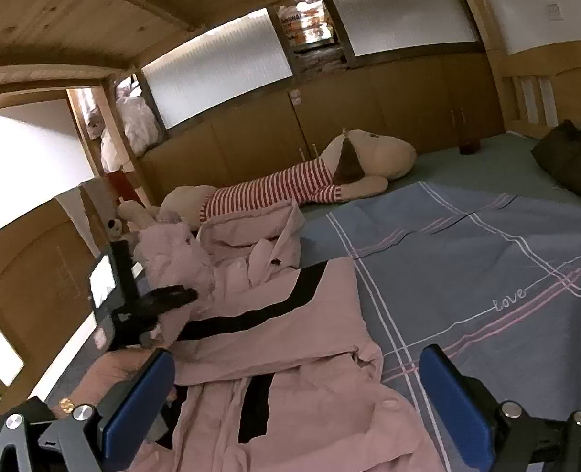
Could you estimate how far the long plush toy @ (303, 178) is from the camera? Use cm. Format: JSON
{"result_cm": 107.4}
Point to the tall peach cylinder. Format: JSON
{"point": null}
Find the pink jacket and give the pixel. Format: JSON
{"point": [303, 413]}
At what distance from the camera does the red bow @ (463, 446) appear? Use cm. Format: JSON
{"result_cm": null}
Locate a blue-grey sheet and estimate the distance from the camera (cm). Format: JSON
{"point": [517, 289], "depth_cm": 35.6}
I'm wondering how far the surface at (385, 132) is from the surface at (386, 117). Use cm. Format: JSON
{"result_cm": 6.9}
